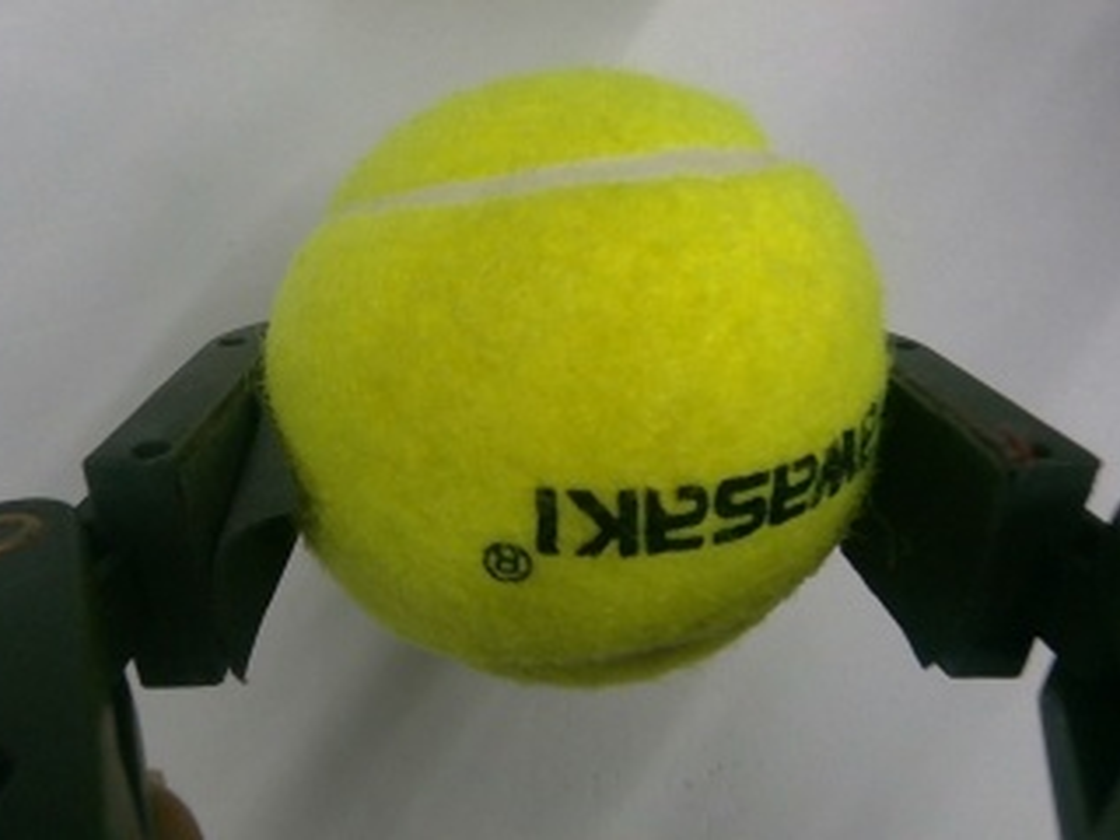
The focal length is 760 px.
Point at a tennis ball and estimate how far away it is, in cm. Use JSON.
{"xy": [575, 372], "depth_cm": 5.4}
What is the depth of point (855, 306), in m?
0.065
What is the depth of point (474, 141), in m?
0.061
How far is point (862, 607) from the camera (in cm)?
15.6
